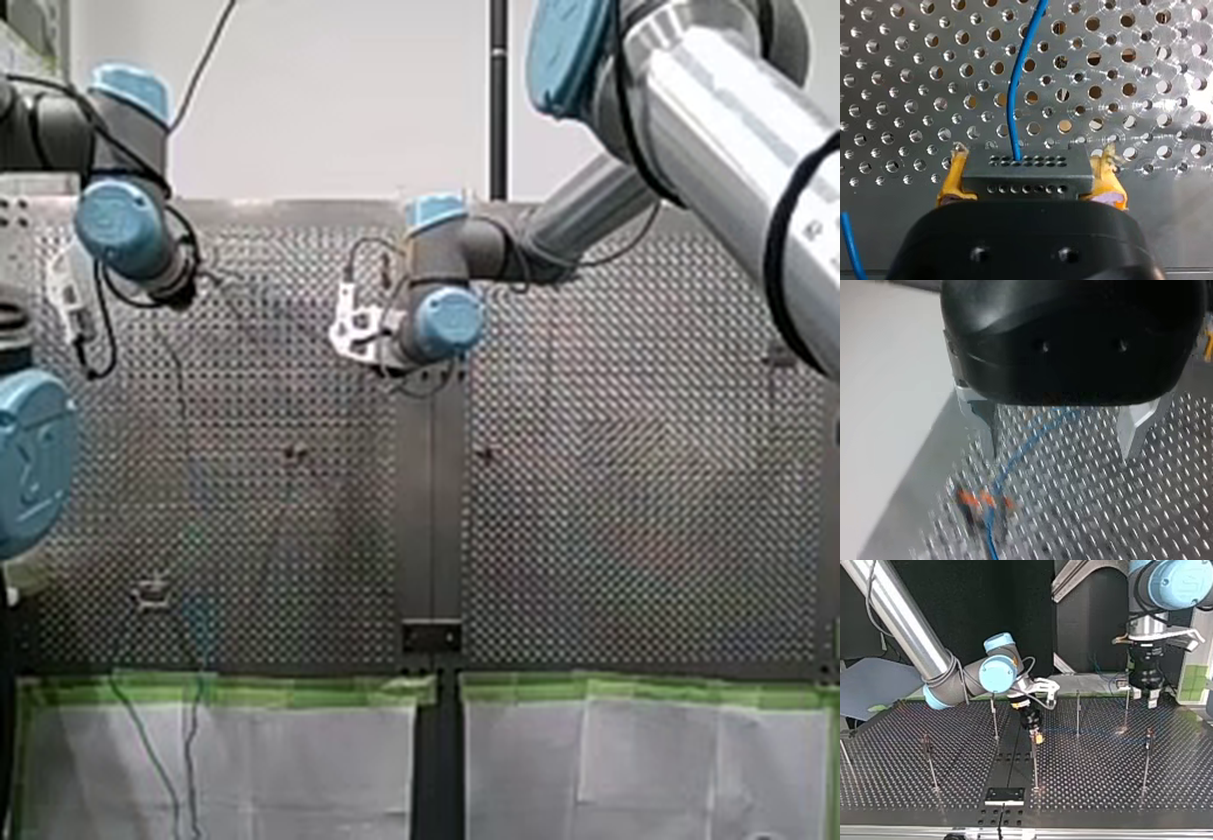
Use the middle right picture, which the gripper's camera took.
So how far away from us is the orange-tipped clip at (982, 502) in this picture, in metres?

About 0.375 metres

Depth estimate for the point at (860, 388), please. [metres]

About 0.487 metres

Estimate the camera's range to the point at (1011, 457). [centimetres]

About 41.1 centimetres

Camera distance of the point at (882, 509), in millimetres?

About 371 millimetres

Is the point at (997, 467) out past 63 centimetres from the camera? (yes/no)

No

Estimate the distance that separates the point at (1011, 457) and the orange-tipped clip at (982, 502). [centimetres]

About 6.3 centimetres

